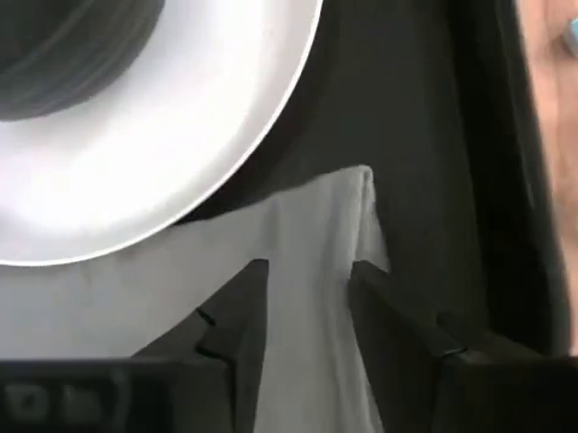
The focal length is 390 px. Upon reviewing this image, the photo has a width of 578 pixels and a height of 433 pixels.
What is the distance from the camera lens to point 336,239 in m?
0.17

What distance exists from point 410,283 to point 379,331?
3.63 inches

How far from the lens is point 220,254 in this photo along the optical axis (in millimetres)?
182

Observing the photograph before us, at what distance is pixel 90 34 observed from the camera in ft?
0.44

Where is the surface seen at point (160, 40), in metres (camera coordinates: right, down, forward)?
(-0.067, -0.092, 0.201)

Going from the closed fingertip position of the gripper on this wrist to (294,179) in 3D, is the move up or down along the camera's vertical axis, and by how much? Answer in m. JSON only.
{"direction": "up", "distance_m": 0.035}

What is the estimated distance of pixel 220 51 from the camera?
19.2 cm

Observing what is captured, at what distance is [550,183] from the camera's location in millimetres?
170

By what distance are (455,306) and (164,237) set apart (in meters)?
0.13

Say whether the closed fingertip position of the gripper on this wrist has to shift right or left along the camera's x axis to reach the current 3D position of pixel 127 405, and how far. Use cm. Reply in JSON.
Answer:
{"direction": "left", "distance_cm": 2.2}

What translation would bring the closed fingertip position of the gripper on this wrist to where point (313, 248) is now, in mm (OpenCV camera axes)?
(3, -4, 66)

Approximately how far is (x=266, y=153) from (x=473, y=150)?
0.301ft

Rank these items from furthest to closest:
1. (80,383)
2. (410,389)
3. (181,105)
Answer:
(181,105) → (410,389) → (80,383)

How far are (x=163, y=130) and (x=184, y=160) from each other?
2.2 centimetres

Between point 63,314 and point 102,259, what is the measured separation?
3.5 cm

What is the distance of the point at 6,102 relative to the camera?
0.13 metres

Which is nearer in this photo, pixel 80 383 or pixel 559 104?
pixel 80 383

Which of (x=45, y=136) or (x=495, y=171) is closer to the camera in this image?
(x=495, y=171)

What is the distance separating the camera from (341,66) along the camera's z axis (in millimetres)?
187

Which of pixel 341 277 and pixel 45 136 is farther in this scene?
pixel 45 136

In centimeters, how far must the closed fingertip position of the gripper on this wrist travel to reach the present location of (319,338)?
7.1

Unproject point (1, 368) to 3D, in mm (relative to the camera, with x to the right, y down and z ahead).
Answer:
(-26, 14, 34)

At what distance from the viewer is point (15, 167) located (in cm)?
20.0

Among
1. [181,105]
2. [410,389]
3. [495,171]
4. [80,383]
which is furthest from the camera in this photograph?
[181,105]

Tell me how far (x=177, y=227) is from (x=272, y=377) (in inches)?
3.19

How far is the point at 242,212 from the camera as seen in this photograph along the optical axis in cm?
18.3

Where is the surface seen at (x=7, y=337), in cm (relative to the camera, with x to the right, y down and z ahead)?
(-14.3, 6.1, 19.4)
